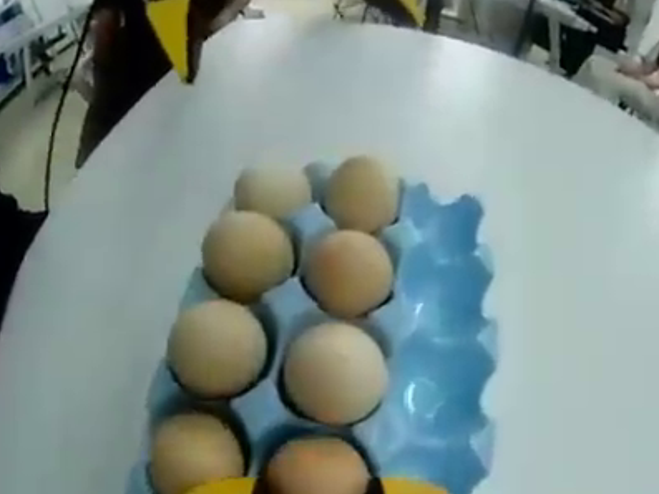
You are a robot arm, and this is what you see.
Input: how far the blue moulded egg tray at (449, 343) from the smooth brown egg at (316, 484)
Output: roughly 88 mm
Input: Check: the smooth brown egg at (316, 484) nearer than 60 mm to camera? Reply YES or NO.
Output: NO
Input: From the camera's point of view, is the blue moulded egg tray at (449, 343) or the point at (67, 261) farther away?
Output: the point at (67, 261)
